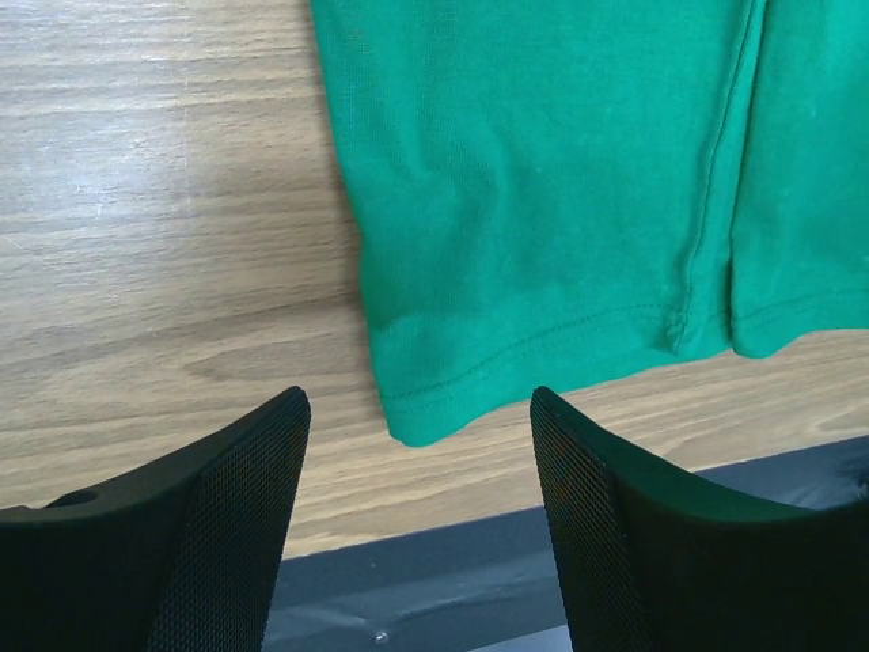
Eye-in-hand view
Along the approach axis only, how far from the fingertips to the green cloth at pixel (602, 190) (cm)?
Still 6.1 cm.
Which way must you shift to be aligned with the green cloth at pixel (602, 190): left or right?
The green cloth at pixel (602, 190)? right.
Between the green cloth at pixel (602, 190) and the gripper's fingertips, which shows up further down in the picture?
The gripper's fingertips are further down in the picture.
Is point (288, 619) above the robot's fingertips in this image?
No.
